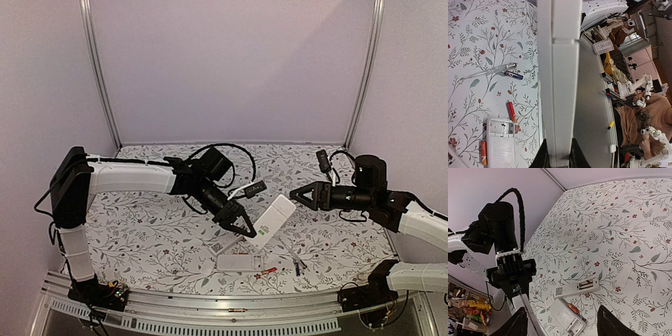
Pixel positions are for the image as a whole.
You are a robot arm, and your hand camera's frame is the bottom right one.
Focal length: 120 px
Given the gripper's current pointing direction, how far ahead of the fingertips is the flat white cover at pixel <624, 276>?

About 15.0 cm

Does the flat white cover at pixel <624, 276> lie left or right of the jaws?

Right

